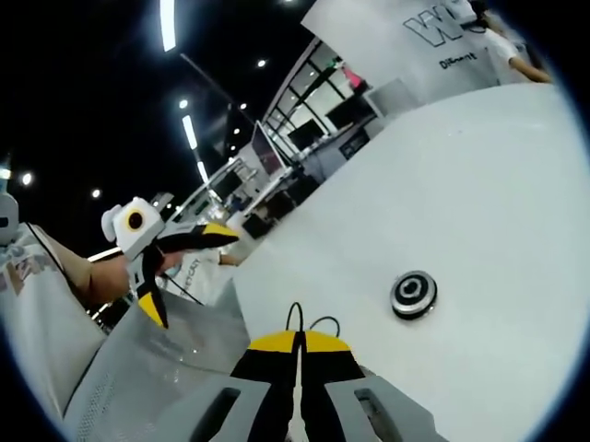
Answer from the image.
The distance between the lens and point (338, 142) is 75.5 inches.
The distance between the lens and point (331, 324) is 7.6 inches.
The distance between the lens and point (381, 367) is 4.7 inches.
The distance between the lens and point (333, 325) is 7.5 inches.
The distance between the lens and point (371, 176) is 17.4 inches.
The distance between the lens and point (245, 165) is 185.6 inches.
